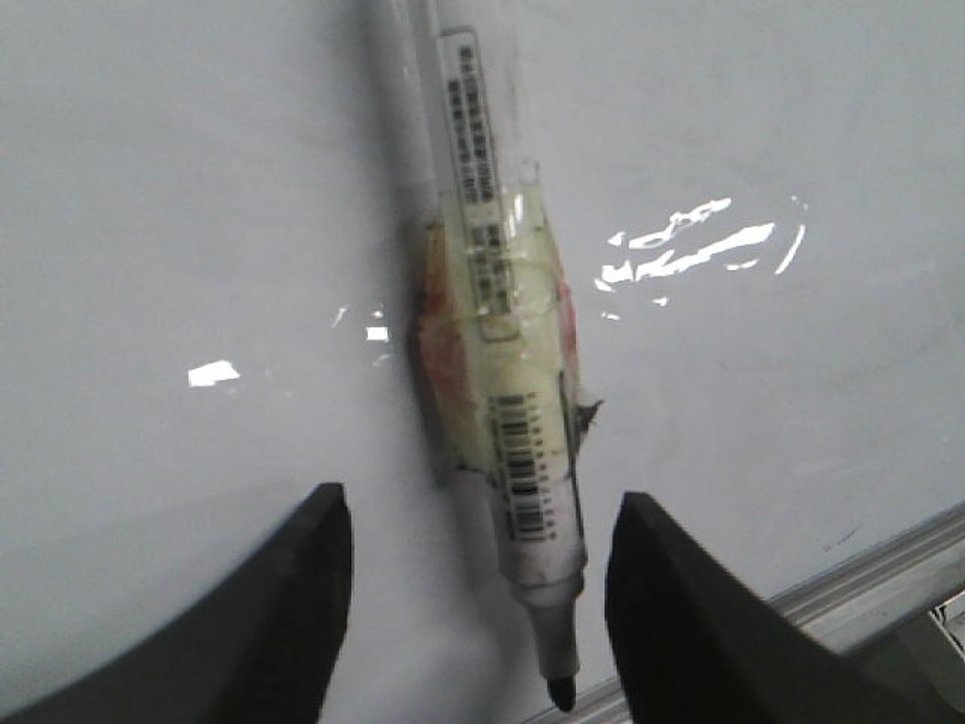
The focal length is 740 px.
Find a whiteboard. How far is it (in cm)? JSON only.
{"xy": [751, 162], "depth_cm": 16.5}
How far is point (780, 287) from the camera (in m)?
0.170
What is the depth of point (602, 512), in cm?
15.5
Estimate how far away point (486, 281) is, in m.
0.113
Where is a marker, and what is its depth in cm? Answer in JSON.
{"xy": [498, 328], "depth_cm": 11.4}
